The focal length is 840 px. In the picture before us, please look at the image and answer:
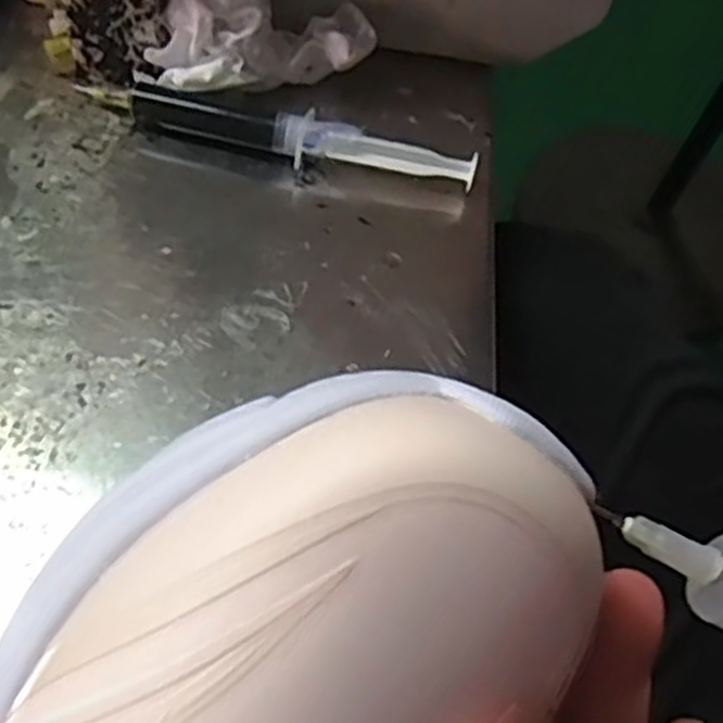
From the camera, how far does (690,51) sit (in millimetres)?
1715

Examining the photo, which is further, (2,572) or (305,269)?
(305,269)

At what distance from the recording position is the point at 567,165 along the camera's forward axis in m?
1.336

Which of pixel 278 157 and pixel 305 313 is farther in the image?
pixel 278 157

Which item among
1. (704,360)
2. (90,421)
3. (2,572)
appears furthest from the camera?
(704,360)

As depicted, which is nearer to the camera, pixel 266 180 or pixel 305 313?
pixel 305 313

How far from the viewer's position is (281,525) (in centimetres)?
11.8

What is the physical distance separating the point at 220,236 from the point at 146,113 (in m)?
0.069

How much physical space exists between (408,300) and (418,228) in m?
0.044

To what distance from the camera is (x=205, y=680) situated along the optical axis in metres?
0.112

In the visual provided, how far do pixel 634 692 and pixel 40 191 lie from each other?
0.989 ft

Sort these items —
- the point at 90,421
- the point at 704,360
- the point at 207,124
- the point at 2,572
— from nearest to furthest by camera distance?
the point at 2,572
the point at 90,421
the point at 207,124
the point at 704,360

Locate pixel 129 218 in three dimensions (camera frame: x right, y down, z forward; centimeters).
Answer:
(-9.6, -5.8, 35.3)

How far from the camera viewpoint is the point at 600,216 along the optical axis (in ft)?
4.404

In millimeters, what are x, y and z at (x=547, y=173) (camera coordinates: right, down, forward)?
(285, -285, 1330)

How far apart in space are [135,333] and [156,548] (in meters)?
0.208

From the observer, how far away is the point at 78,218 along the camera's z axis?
35.1 cm

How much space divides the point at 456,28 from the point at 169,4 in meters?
0.133

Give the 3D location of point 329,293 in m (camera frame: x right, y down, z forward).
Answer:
(-0.013, -0.027, 0.345)

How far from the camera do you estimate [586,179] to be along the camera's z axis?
1.337 m

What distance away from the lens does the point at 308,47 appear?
393mm

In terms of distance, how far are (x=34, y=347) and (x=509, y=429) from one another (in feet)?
0.783

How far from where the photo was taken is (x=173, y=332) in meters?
0.327
